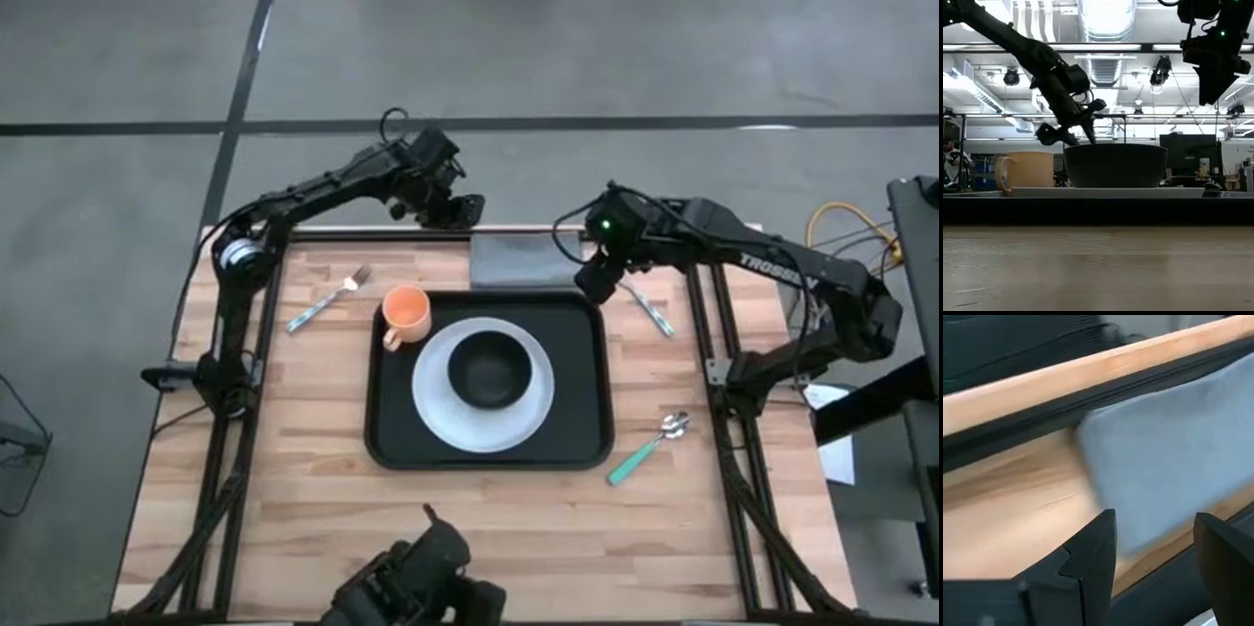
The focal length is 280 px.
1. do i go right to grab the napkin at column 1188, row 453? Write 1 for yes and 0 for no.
1
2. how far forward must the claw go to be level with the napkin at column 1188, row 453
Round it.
14 cm
